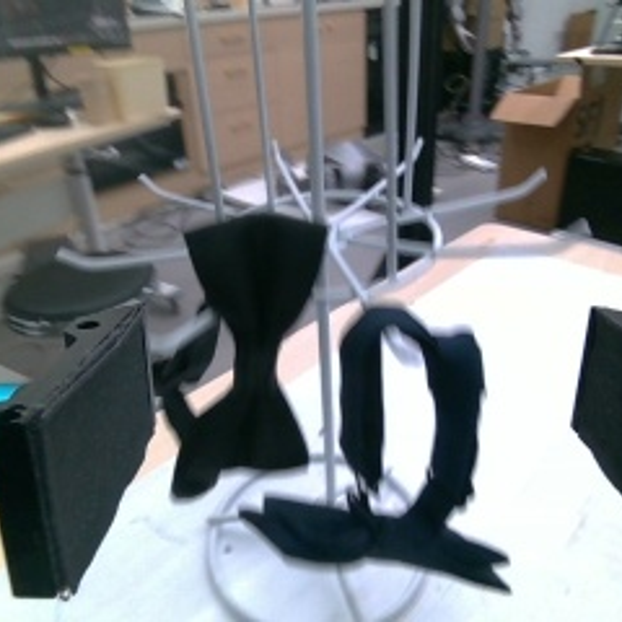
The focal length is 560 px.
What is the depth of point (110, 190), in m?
2.644
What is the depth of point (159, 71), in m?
1.563
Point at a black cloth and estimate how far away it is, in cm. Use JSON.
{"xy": [257, 252], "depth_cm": 16.9}
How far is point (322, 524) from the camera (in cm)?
20.5
